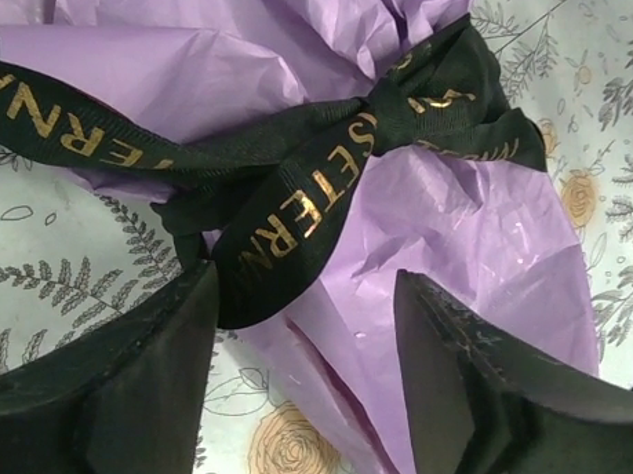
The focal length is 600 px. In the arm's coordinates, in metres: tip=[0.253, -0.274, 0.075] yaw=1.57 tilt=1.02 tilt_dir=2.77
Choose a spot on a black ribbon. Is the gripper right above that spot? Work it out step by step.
Black ribbon: at (269, 177)
Spot straight below the gripper: (305, 286)
Error right in the picture: about -0.012 m
Error up in the picture: about 0.026 m
Picture right, in the arm's axes = (cos(yaw), sin(yaw)) = (cos(1.57), sin(1.57)) = (0.001, 1.000)
Picture up, in the arm's axes = (-sin(yaw), cos(yaw)) = (-1.000, 0.001)
Move = error right * picture right + error up * picture up = -0.012 * (0.001, 1.000) + 0.026 * (-1.000, 0.001) = (-0.026, -0.012) m
Target = tip + move = (0.253, -0.274) + (-0.026, -0.012) = (0.227, -0.286) m
Distance to move = sqrt((-0.026)^2 + (-0.012)^2) = 0.029 m
Lined up (within 0.02 m)? 0.029 >= 0.02, so no
